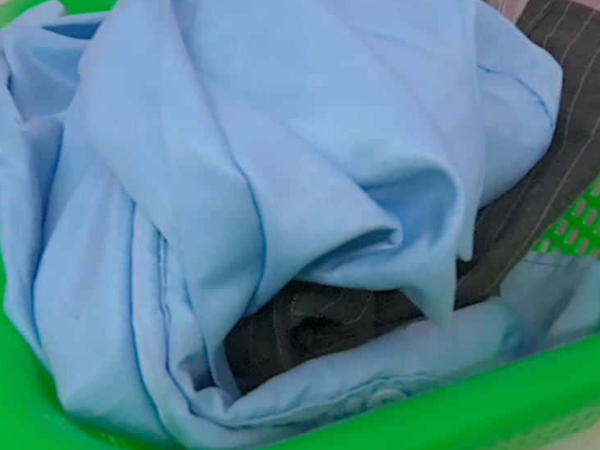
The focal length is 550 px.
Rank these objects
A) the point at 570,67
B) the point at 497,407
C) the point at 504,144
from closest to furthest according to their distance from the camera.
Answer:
the point at 497,407 → the point at 504,144 → the point at 570,67

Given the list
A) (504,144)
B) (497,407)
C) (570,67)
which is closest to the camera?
(497,407)

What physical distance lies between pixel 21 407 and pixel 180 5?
9.5cm

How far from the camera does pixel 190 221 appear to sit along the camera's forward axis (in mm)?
121

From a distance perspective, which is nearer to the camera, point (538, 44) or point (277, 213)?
point (277, 213)

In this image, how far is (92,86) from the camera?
0.448ft

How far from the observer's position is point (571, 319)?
22.0 cm

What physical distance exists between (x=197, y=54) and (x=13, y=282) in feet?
0.231

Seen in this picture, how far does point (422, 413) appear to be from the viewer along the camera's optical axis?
0.372ft

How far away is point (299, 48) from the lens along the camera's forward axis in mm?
135

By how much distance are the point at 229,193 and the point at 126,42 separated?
0.047 m

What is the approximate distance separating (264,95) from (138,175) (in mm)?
33

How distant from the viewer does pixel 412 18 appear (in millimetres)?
156

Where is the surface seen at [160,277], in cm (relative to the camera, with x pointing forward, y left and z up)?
(12.6, 3.2, -1.2)

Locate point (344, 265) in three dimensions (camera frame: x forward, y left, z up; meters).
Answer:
(0.136, -0.011, -0.010)

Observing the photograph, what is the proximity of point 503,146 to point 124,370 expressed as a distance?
0.157 m

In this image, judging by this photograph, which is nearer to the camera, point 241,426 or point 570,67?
point 241,426

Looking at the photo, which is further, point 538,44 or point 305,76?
point 538,44

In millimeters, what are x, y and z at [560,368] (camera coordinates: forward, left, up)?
(124, -61, -32)

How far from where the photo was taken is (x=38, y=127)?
16.9 cm

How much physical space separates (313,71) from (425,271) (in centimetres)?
5.2

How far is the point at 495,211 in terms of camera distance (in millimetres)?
227

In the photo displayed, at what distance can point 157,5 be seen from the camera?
0.140 m
